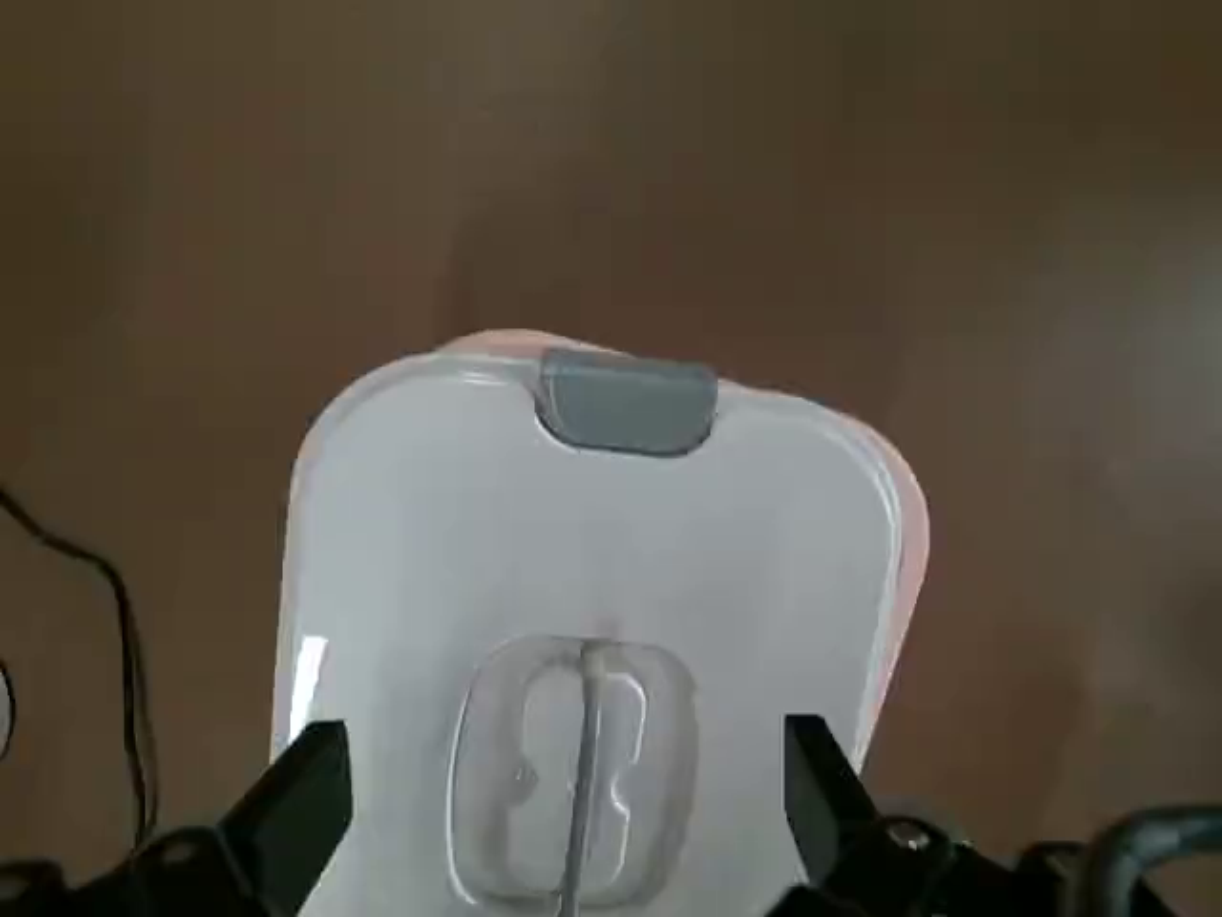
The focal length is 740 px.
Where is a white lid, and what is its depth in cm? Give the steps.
Pixel: (510, 600)
Edges: (281, 627), (889, 666)
Apparent span = sqrt((889 - 281)^2 + (666 - 627)^2) = 609 px
Physical span ≈ 24.7 cm
Distance from the camera = focal length * physical span / apparent span = 740 * 24.7 / 609 = 30.0 cm
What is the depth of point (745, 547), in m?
0.29
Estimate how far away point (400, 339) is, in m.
0.42
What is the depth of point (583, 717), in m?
0.30
